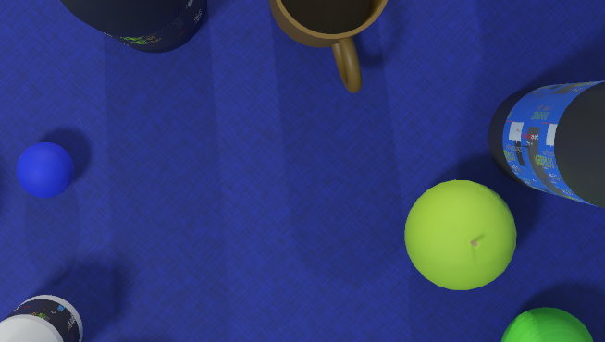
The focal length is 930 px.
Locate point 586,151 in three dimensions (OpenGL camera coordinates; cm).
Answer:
(15.3, 1.1, -50.5)

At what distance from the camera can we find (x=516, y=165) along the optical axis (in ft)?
2.094

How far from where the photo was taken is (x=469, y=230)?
2.060 feet

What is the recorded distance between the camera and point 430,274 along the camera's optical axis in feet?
2.122

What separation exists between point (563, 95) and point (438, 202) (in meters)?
0.117

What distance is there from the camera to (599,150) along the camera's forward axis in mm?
496

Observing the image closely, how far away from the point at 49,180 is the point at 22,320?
0.098m

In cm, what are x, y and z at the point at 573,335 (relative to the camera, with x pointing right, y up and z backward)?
(18.8, -11.5, -65.0)

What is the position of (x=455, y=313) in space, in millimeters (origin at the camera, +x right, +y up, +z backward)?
(116, -108, -705)

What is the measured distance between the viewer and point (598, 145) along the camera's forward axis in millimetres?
496

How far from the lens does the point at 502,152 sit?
2.170 ft

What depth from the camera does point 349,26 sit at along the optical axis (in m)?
0.681

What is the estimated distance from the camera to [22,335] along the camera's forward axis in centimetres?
59.8

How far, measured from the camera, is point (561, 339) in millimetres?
647

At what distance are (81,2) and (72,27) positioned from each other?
0.689 feet

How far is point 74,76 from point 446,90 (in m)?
0.274
